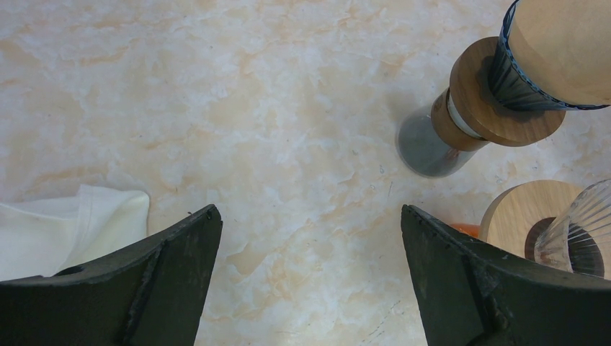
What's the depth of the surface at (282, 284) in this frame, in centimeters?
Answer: 33.2
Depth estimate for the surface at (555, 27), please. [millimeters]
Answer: 173
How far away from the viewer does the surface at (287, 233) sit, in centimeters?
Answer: 34.7
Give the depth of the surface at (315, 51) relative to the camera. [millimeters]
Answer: 416
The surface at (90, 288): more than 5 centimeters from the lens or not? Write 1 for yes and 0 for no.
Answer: 1
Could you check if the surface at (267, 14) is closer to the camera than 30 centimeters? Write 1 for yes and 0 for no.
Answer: 0
